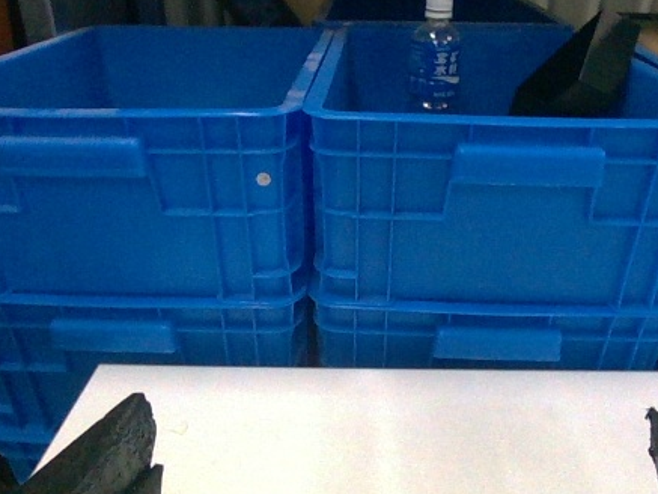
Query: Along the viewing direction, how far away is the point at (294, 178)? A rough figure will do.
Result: around 47 centimeters
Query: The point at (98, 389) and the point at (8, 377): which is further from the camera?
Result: the point at (8, 377)
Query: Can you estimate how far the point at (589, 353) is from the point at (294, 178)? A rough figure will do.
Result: around 29 centimeters
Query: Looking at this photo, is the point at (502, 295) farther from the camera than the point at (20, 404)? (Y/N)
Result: N
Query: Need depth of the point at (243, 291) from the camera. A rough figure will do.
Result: around 49 centimeters
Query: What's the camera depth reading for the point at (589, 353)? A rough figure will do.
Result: around 50 centimeters
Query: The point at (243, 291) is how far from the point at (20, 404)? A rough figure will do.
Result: around 26 centimeters
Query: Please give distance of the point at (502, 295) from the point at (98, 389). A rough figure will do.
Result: around 33 centimeters
